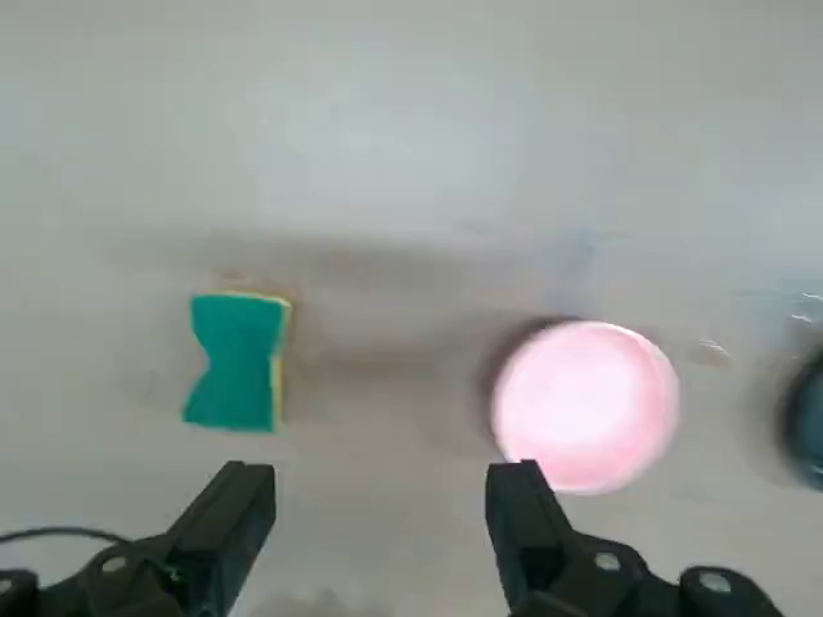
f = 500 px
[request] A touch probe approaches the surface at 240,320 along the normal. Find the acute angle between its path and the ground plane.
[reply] About 89°
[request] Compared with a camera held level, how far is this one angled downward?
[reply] About 78°
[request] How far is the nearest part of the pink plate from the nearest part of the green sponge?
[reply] About 157 millimeters
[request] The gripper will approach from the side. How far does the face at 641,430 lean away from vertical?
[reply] About 29°
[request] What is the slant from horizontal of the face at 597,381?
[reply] About 8°
